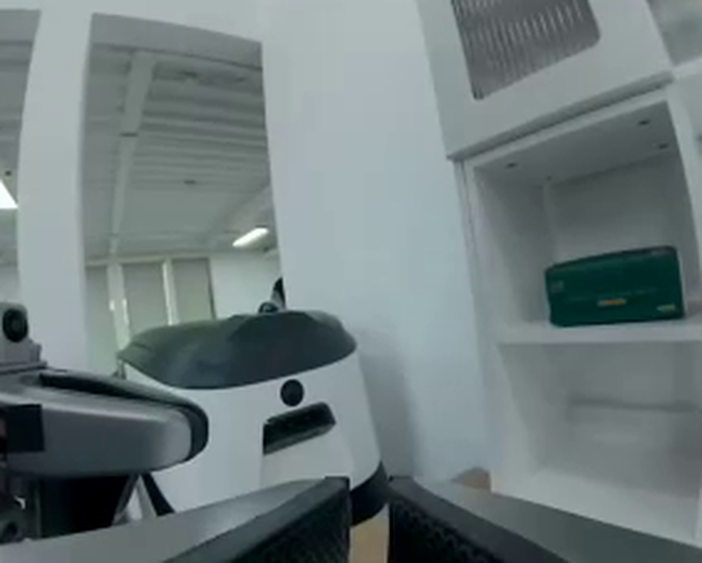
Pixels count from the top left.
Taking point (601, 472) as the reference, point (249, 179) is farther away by 3.176 meters.
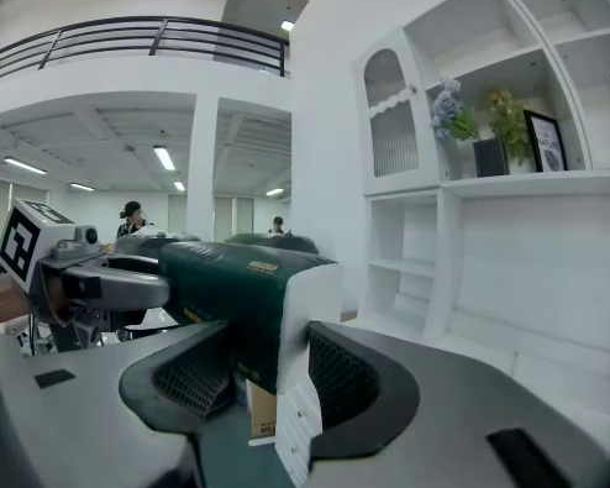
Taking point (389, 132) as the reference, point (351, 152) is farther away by 0.513 meters.
